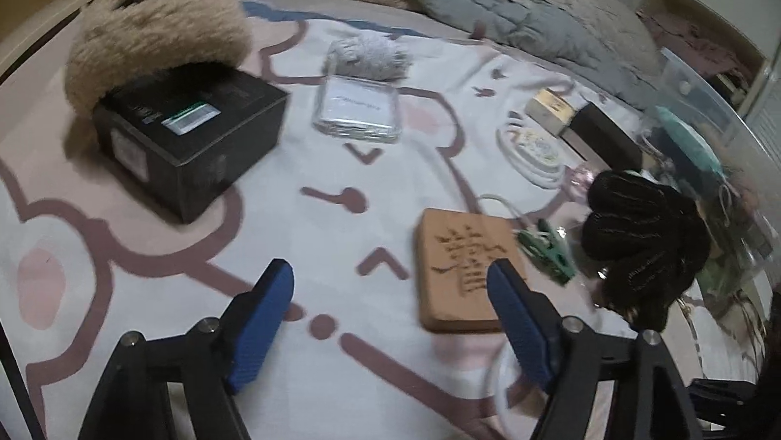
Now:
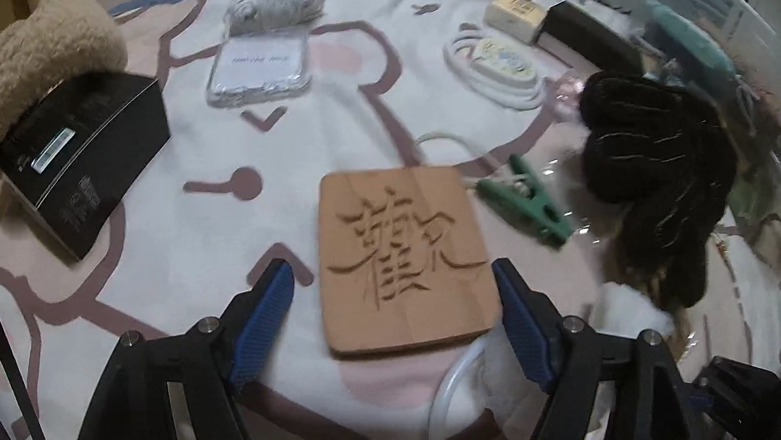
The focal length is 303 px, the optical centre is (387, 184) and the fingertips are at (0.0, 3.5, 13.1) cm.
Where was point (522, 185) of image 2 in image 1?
[544, 239]
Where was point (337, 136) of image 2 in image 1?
[421, 182]
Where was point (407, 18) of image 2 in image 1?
[470, 98]
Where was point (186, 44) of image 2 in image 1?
[287, 65]
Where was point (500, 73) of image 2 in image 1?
[535, 158]
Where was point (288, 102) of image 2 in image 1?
[383, 145]
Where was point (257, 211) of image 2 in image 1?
[364, 223]
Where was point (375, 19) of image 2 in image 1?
[447, 93]
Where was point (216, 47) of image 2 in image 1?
[318, 79]
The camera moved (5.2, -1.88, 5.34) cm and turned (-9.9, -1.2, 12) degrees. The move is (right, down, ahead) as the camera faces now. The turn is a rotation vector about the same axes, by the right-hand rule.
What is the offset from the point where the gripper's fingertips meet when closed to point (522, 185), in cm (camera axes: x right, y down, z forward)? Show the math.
In image 1: (544, 239)
Lens distortion: too large to triangulate
Depth: about 13.7 cm
Right of the camera: about 6.5 cm
Down from the camera: about 0.1 cm
Offset = (right, down, depth) - fingertips = (6.5, 0.1, 13.7) - (0.0, 3.5, 13.1) = (6.5, -3.4, 0.6) cm
Would closing now pinch that exact spot? no
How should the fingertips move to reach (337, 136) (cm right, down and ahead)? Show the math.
In image 1: (421, 182)
Lens distortion: small
Without the rotation = (421, 182) rotated by (9.9, 1.2, -12) degrees = (421, 121)
Parallax in x = 421 - 337 = 84 px
Pixels from centre = 421 - 387 = 34 px
Depth = (focal length * move right - pixels from centre * move ahead) / parallax = (303 * 5.2 - 34 * 5.34) / 84 = (1575.6 - 181.56) / 84 = 1394.04 / 84 = 16.6 cm
Right of the camera = (x - centre x) * depth / focal length = (337 - 387) * 16.6 / 303 = -2.7 cm
Down from the camera = (y - centre y) * depth / focal length = (136 - 184) * 16.6 / 303 = -2.6 cm
Offset = (right, down, depth) - fingertips = (-2.7, -2.6, 16.6) - (0.0, 3.5, 13.1) = (-2.7, -6.1, 3.5) cm
Would closing now pinch that exact spot? no
